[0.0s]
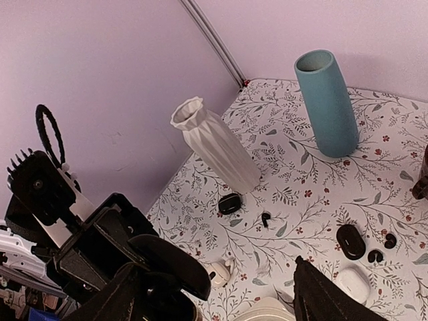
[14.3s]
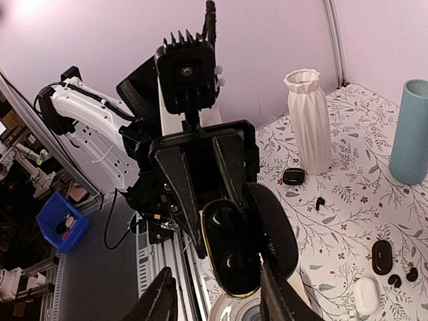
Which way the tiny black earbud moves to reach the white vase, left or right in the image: left.
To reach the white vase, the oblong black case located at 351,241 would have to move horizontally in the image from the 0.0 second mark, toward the left.
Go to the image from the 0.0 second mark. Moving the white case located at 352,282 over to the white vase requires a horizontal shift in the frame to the left.
